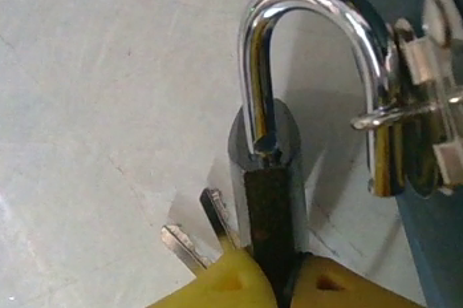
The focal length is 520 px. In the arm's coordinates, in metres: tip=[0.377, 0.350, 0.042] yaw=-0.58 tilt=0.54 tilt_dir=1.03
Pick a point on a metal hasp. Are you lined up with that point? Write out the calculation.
Metal hasp: at (455, 133)
Spot straight below the gripper: (286, 258)
Gap right in the picture ≈ 0.022 m
Gap up in the picture ≈ 0.027 m
Picture right, in the arm's axes = (cos(yaw), sin(yaw)) = (cos(-0.58), sin(-0.58)) = (0.836, -0.548)
Picture up, in the arm's axes = (-sin(yaw), cos(yaw)) = (0.548, 0.836)
Move = gap right * picture right + gap up * picture up = 0.022 * (0.836, -0.548) + 0.027 * (0.548, 0.836) = (0.033, 0.011) m
Goal = tip + move = (0.377, 0.350) + (0.033, 0.011) = (0.410, 0.361) m
Length of the move = sqrt(0.033^2 + 0.011^2) = 0.035 m
Lined up (within 0.02 m)? 0.035 >= 0.02, so no
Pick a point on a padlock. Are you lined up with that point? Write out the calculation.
Padlock: at (272, 199)
Spot straight below the gripper: (286, 258)
Gap right in the picture ≈ -0.002 m
Gap up in the picture ≈ 0.016 m
Picture right, in the arm's axes = (cos(yaw), sin(yaw)) = (cos(-0.58), sin(-0.58)) = (0.836, -0.548)
Picture up, in the arm's axes = (-sin(yaw), cos(yaw)) = (0.548, 0.836)
Move = gap right * picture right + gap up * picture up = -0.002 * (0.836, -0.548) + 0.016 * (0.548, 0.836) = (0.007, 0.014) m
Goal = tip + move = (0.377, 0.350) + (0.007, 0.014) = (0.384, 0.364) m
Length of the move = sqrt(0.007^2 + 0.014^2) = 0.016 m
Lined up (within 0.02 m)? 0.016 < 0.02, so yes
